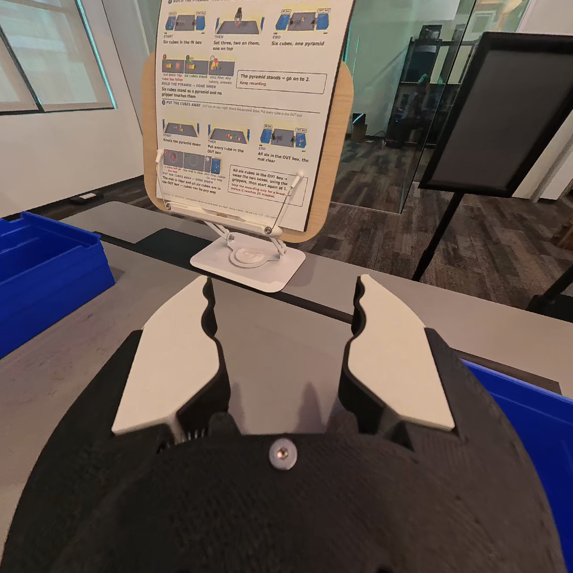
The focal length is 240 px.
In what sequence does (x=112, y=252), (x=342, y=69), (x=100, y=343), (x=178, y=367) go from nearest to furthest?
1. (x=178, y=367)
2. (x=342, y=69)
3. (x=100, y=343)
4. (x=112, y=252)

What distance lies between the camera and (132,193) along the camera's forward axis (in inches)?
108.98

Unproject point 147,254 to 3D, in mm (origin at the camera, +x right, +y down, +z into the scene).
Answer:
(-317, -74, 548)

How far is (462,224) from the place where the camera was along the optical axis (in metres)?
2.409

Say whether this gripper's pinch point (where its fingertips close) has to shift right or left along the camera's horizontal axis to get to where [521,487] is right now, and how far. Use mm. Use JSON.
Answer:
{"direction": "right", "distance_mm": 49}

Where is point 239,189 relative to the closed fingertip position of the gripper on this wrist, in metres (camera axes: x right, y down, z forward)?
(-0.072, -0.145, 0.231)

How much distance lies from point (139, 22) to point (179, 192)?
127.21 inches

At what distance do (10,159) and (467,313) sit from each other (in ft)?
10.828

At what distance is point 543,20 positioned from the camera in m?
2.240

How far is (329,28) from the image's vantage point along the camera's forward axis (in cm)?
28.9

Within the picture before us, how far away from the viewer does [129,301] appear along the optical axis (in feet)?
1.422

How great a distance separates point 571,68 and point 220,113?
0.720m

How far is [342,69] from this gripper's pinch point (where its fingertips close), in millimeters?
306

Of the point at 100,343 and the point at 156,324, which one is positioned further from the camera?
the point at 100,343

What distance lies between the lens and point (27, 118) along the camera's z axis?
2.054 meters

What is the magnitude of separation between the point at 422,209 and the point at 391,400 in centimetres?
311.9

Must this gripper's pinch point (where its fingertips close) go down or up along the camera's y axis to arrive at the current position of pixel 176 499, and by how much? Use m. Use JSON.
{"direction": "down", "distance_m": 0.045}

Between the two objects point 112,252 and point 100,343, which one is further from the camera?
point 112,252

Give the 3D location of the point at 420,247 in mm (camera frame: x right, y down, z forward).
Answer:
(1138, -330, 2040)

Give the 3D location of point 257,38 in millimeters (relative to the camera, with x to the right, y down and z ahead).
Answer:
(-38, -327, 317)

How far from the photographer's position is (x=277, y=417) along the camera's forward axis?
0.964 ft

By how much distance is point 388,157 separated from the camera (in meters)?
4.663

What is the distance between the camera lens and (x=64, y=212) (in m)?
2.325

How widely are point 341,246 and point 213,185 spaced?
5.679 ft

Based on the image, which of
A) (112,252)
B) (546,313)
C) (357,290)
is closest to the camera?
(357,290)

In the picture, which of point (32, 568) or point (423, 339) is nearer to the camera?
point (32, 568)

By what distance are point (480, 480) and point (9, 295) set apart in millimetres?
489
